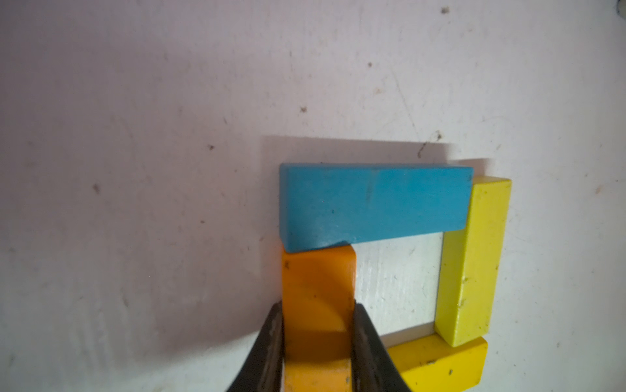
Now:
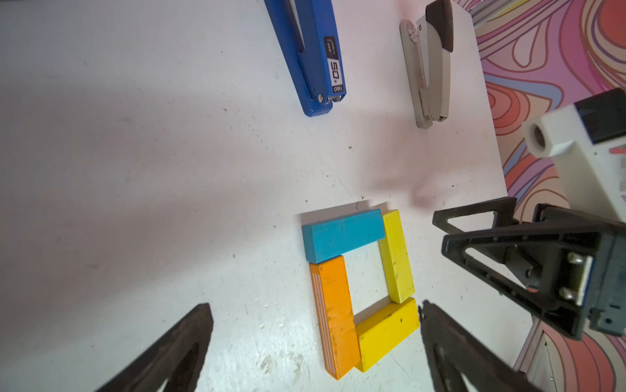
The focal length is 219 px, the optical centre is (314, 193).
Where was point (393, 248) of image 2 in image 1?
[472, 253]
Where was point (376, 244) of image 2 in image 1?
[438, 236]
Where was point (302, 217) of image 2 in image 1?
[284, 146]
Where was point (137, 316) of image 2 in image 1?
out of view
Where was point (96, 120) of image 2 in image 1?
out of view
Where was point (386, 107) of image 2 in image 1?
out of view
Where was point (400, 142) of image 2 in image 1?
[566, 36]
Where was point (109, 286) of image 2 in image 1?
out of view
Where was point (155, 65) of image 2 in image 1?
out of view
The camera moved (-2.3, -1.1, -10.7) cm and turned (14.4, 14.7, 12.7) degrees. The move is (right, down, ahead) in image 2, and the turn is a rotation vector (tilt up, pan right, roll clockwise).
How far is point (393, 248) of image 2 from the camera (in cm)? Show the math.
Match in image 1: (472, 253)
Lens distortion: small
Corrected for the turn = (472, 253) rotated by (-14.4, -14.7, -12.7) degrees = (421, 274)
Parallax in x = 421 - 393 = 28 px
Pixels from centre = 421 - 314 = 107 px
Depth = (focal length * move right - pixels from centre * move ahead) / parallax = (219 * (-2.3) - 107 * (-10.7)) / 28 = (-503.7 - (-1144.9)) / 28 = 641.2 / 28 = 22.9 cm
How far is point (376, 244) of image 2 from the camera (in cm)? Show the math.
Match in image 1: (438, 236)
Lens distortion: small
Corrected for the turn = (438, 236) rotated by (-14.4, -14.7, -12.7) degrees = (389, 267)
Parallax in y = 267 - 244 = 23 px
Pixels from centre = 267 - 193 = 74 px
Depth = (focal length * move down - pixels from centre * move ahead) / parallax = (219 * (-1.1) - 74 * (-10.7)) / 23 = (-240.9 - (-791.8)) / 23 = 550.9 / 23 = 24.0 cm
